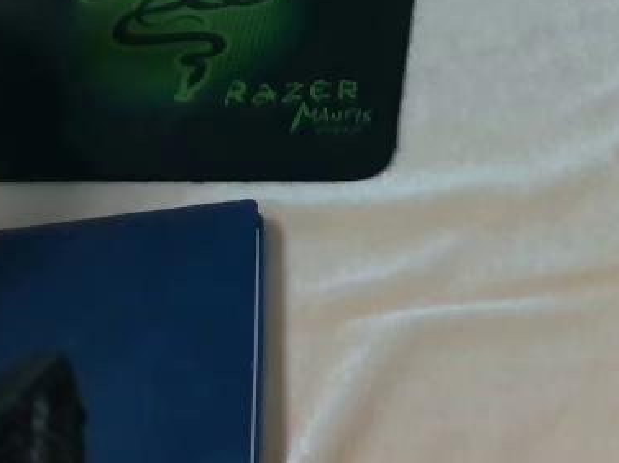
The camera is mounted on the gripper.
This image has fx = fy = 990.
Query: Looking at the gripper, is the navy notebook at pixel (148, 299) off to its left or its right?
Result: Left
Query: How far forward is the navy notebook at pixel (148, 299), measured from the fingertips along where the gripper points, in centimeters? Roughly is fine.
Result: Approx. 28 centimeters
